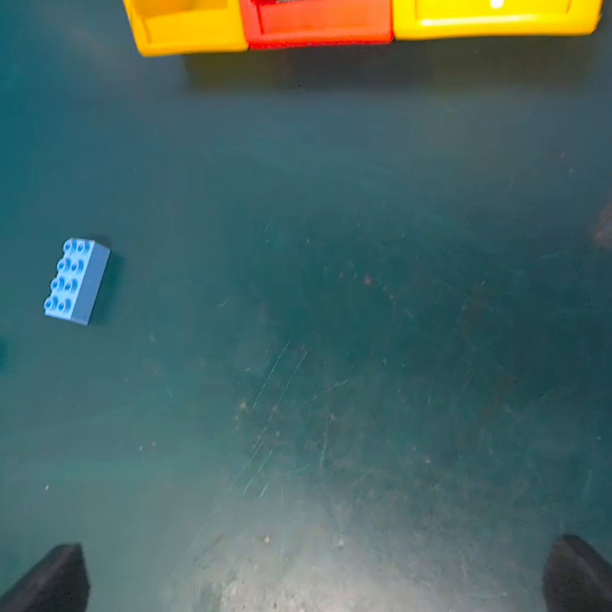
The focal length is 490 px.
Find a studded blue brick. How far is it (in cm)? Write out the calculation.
Location: (76, 284)
Edges: (64, 319), (89, 240)
Apparent size = √((89 - 64)² + (319 - 240)²) = 83 px
Actual size ≈ 6.4 cm
Depth = focal length × actual size / apparent size = 490 × 6.4 / 83 = 37.8 cm
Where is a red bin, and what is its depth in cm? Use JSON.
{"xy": [340, 20], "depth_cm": 33.6}
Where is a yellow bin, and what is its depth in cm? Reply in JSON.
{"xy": [441, 5], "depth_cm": 30.2}
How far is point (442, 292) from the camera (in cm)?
29.3
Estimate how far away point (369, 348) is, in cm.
30.1
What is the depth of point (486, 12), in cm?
29.5
